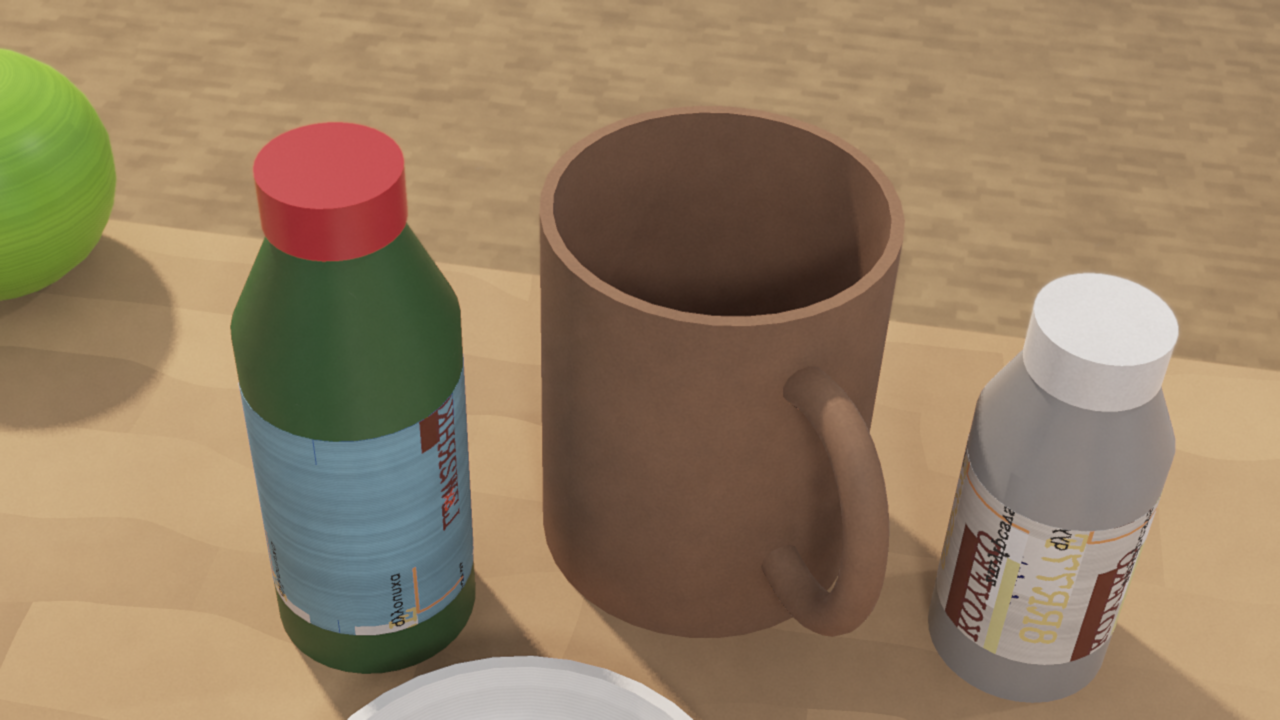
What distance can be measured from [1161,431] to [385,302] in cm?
16.8

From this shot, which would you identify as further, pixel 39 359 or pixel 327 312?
pixel 39 359

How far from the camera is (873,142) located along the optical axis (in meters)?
2.03

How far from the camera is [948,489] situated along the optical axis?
1.501 feet

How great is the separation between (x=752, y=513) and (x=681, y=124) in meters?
0.10

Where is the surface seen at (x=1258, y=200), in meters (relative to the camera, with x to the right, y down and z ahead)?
(0.731, -0.188, 1.967)

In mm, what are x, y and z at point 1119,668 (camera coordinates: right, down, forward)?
(119, 77, 413)

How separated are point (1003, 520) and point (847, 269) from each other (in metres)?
0.08

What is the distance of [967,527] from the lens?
384 millimetres

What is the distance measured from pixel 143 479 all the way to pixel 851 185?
206 millimetres

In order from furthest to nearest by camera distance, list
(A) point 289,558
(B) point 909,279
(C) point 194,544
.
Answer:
(B) point 909,279, (C) point 194,544, (A) point 289,558

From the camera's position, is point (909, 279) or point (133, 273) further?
point (909, 279)

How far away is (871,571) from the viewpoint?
0.35 m

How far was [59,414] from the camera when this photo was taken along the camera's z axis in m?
0.47

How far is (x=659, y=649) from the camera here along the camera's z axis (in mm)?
413

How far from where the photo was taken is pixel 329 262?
33.4 centimetres

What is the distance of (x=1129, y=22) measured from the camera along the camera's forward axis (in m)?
2.27
